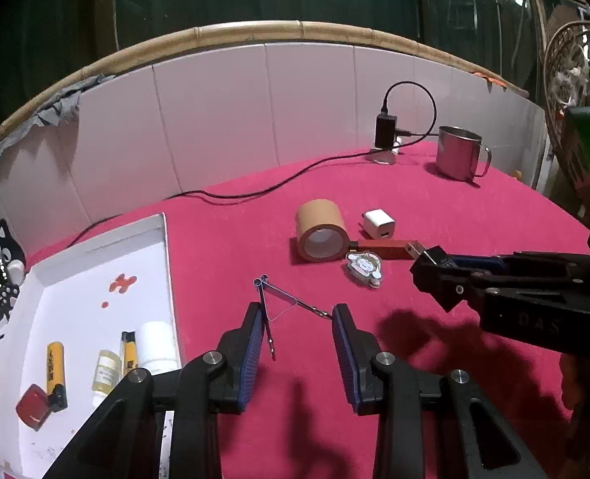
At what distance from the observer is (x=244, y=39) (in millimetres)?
363

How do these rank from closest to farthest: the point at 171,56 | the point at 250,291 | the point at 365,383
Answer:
1. the point at 365,383
2. the point at 250,291
3. the point at 171,56

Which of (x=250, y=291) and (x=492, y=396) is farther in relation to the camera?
(x=250, y=291)

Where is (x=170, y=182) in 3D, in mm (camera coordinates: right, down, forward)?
(-226, -106, 416)

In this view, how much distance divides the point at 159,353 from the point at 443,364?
0.700 feet

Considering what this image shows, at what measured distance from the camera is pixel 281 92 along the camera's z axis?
418mm

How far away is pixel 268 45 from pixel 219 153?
22.5 centimetres

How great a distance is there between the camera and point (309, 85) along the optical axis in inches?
16.94

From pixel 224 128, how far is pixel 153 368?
0.396 meters

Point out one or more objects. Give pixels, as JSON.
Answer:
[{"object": "white shallow cardboard tray", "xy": [164, 245]}]

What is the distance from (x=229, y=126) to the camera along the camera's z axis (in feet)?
1.356

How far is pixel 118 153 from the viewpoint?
34.3cm

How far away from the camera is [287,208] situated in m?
0.361

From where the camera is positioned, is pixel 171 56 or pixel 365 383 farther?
pixel 171 56

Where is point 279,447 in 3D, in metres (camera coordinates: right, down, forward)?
(-0.011, 0.135, 0.124)

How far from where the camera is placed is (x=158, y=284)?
25.1cm

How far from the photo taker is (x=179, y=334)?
0.186m

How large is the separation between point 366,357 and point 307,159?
48.3 centimetres
